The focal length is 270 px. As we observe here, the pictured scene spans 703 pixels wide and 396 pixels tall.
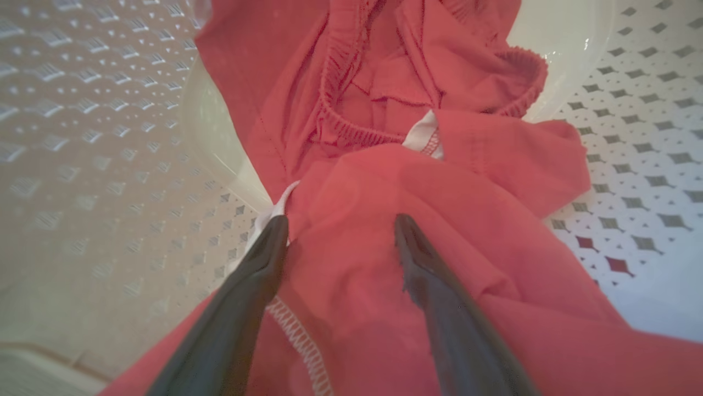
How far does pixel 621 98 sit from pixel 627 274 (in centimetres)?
10.2

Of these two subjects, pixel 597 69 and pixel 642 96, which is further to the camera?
pixel 597 69

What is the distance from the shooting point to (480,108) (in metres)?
0.14

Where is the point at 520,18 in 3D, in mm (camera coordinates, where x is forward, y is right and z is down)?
(162, 107, -106)

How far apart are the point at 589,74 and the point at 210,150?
0.25m

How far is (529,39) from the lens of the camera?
0.17 metres

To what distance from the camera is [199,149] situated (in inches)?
7.05

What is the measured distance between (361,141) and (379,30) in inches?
2.63

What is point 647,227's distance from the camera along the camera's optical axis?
111 mm

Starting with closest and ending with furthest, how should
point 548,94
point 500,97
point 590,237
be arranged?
point 590,237
point 500,97
point 548,94

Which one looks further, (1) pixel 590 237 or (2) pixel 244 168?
(2) pixel 244 168

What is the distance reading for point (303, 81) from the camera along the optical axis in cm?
16.4

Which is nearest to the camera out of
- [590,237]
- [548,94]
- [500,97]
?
[590,237]

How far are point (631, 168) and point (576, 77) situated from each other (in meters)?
0.07

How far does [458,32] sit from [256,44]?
0.376 feet

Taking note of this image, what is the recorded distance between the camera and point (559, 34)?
0.528ft

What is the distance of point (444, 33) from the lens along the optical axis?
14.2 centimetres

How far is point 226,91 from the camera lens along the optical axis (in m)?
0.17

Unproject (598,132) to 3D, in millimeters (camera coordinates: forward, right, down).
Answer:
(152, 147, -34)

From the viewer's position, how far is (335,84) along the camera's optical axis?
0.518 ft

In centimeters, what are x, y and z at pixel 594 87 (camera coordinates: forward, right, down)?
(15.9, 15.2, -6.3)

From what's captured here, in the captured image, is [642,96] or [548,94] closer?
[642,96]

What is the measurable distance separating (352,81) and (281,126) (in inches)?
2.04
